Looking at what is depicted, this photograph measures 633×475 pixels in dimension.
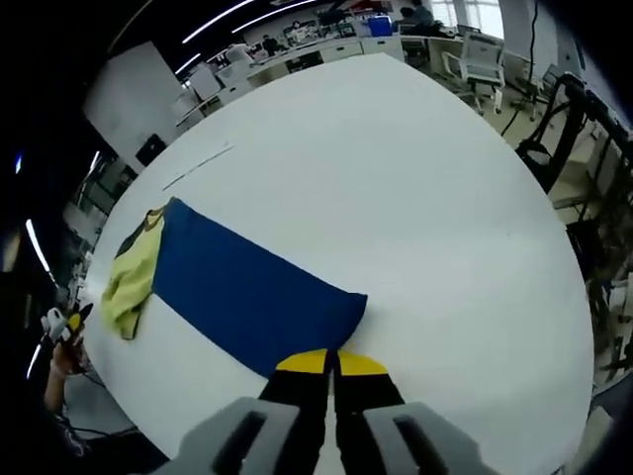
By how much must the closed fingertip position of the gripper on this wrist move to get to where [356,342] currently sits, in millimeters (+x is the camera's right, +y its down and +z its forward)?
(8, 6, 7)

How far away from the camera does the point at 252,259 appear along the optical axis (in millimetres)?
189

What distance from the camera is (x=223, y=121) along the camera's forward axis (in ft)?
1.825

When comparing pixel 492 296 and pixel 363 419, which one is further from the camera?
pixel 492 296

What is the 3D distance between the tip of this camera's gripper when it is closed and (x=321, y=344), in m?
0.017

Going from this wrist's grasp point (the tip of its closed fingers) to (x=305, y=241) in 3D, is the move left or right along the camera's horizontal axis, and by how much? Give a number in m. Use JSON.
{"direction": "left", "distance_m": 0.033}

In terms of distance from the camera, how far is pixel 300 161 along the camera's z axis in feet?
0.835

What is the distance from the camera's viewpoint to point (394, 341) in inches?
5.03

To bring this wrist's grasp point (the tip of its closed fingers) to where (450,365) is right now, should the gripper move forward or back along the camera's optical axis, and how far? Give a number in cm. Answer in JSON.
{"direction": "back", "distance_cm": 2.1}

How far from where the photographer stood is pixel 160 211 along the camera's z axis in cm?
35.9

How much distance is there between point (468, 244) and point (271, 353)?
17.5 cm

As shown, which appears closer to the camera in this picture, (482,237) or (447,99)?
(482,237)

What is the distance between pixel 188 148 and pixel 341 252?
73.8 centimetres

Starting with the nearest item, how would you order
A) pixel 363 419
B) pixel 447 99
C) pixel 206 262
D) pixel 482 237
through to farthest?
1. pixel 363 419
2. pixel 482 237
3. pixel 206 262
4. pixel 447 99

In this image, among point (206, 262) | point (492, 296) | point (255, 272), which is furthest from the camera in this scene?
point (206, 262)

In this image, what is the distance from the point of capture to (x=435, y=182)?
0.581ft

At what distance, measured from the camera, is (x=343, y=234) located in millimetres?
181

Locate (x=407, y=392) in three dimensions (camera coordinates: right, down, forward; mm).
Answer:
(52, 91, 108)

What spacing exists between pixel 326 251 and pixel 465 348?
13.4cm

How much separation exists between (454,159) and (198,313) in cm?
32.5

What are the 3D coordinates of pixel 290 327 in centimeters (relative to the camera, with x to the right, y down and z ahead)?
(-2.8, 5.4, 14.4)

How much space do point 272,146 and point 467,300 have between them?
33.8cm

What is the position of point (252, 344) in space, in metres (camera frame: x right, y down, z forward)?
(-0.061, 0.073, 0.147)

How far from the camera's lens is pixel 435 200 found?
6.61 inches

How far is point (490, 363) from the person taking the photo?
9.6 centimetres

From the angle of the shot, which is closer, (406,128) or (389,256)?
(389,256)

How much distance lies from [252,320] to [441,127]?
31.9cm
